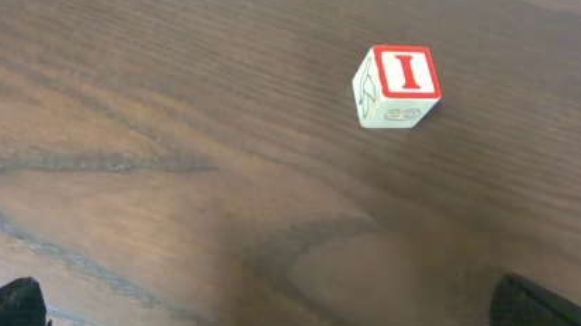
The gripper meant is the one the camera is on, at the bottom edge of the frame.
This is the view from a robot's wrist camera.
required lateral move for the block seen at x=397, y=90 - right
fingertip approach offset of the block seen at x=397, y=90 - 13 centimetres
